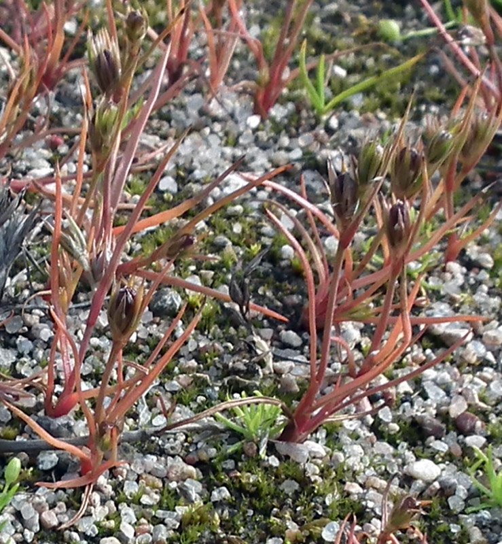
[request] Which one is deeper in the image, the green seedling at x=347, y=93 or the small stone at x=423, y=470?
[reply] The green seedling is further away.
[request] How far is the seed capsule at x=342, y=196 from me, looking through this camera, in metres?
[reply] Somewhere near 0.093m.
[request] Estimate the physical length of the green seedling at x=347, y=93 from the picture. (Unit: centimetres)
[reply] That's around 1.2cm.
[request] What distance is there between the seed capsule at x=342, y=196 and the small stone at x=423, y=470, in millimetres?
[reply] Around 27mm, point to point.
